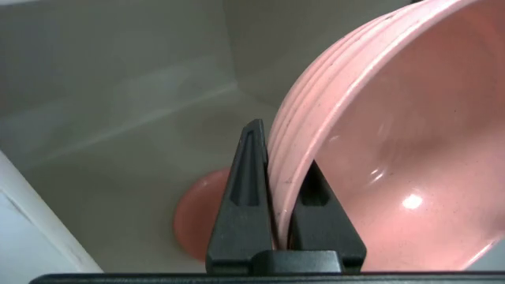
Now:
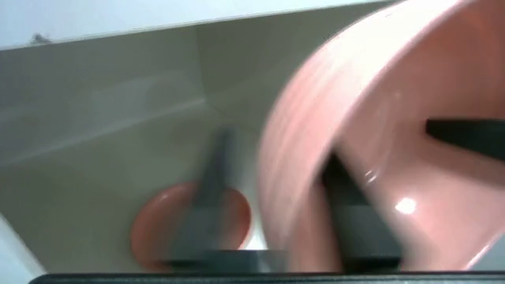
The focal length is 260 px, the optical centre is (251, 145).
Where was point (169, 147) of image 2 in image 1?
[203, 134]
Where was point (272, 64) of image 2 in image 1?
[307, 38]
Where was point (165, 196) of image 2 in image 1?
[204, 183]
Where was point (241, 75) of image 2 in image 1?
[273, 55]
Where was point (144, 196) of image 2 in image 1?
[183, 185]
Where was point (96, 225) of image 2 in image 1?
[140, 214]
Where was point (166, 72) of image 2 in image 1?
[195, 59]
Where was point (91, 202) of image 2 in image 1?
[134, 192]
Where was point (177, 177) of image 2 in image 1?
[215, 164]
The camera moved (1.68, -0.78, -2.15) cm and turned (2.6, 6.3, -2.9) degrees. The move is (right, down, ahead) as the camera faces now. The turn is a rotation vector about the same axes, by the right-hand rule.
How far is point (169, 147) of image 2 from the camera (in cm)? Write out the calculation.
In image 1: (203, 134)
Lens distortion: small
Corrected for the turn = (203, 134) rotated by (-2.6, -6.3, 2.9) degrees = (173, 142)
Parallax in y = 142 − 147 = -5 px, too small to triangulate
Depth ≈ 55.4 cm
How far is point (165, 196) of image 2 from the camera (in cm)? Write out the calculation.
In image 1: (204, 183)
Lens distortion: small
Corrected for the turn = (204, 183) rotated by (-2.6, -6.3, 2.9) degrees = (171, 193)
Parallax in x = 171 − 165 = 6 px, too small to triangulate
Depth ≈ 41.1 cm
